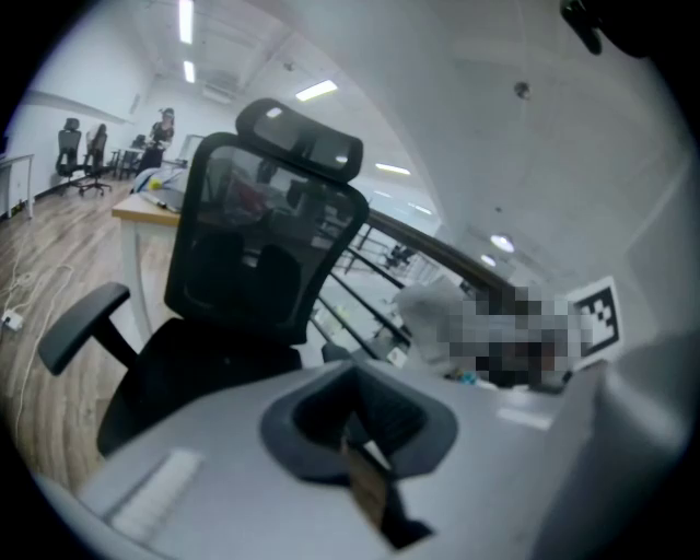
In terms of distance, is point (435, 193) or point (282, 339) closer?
point (282, 339)

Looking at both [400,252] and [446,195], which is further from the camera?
[400,252]

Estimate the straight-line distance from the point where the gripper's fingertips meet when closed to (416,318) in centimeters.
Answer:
11.7

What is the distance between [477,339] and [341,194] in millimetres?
452

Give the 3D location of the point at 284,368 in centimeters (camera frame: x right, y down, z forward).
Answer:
(-20.5, 27.2, 45.9)

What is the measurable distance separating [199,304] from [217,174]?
14.09 inches

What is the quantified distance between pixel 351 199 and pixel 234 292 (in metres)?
0.423

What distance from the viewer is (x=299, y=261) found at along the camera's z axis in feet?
1.457

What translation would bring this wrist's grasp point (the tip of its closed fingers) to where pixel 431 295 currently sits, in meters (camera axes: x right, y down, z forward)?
(0.088, -0.036, 0.071)

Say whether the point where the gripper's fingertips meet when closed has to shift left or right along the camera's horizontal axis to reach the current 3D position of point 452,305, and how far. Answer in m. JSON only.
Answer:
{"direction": "right", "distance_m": 0.111}

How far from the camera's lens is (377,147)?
10.522 ft

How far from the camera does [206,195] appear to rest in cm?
30.7

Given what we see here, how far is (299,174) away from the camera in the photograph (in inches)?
15.00

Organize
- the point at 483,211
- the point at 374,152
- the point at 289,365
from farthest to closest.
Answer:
the point at 374,152
the point at 483,211
the point at 289,365

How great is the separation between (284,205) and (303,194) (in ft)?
0.189

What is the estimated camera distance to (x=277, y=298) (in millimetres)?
447

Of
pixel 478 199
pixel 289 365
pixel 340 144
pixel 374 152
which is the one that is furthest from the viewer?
pixel 374 152

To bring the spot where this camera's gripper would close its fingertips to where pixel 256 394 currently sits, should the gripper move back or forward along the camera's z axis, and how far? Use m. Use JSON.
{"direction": "back", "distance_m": 0.053}

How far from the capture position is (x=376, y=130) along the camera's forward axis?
8.859 ft

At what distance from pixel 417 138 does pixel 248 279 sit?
95.39 inches

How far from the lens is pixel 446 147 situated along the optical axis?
1.543 m

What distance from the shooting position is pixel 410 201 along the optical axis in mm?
4389

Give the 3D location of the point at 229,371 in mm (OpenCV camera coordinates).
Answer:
(-333, 248, 357)

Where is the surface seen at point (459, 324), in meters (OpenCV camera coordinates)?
(0.127, 0.050, 0.166)

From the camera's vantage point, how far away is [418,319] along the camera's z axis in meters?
0.197

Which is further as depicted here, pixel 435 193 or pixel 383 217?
pixel 435 193

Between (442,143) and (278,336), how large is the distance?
2.562m
